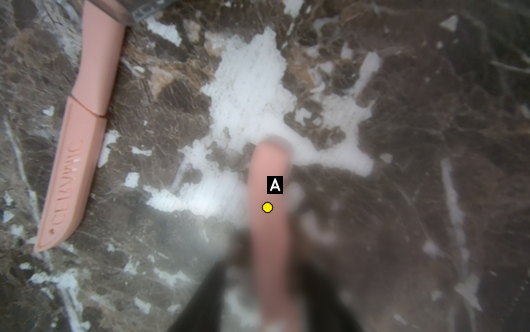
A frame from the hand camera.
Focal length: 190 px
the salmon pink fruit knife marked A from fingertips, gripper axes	0.2cm to the right / 3.0cm up / 1.2cm forward.
